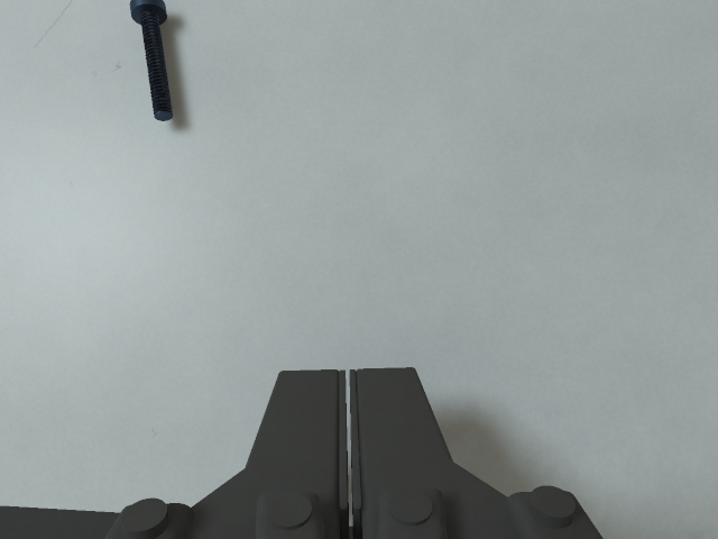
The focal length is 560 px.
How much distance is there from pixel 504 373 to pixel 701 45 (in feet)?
0.270

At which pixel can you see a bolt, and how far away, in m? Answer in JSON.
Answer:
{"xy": [155, 53], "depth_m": 0.121}

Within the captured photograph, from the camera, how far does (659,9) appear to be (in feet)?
0.398

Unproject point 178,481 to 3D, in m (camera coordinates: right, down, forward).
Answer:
(-0.035, 0.041, 0.108)

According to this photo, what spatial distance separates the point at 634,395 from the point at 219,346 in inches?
3.21

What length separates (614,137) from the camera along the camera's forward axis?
0.382 ft

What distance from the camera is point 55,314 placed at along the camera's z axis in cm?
11.6

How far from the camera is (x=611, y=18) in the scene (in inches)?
4.78

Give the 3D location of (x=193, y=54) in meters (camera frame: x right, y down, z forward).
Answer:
(-0.037, -0.049, 0.126)

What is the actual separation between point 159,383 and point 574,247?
8.8cm

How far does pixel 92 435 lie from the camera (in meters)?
0.111

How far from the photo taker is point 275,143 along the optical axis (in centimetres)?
12.1

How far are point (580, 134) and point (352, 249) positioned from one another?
54 millimetres

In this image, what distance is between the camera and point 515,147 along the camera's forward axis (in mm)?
117

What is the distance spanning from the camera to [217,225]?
118 mm
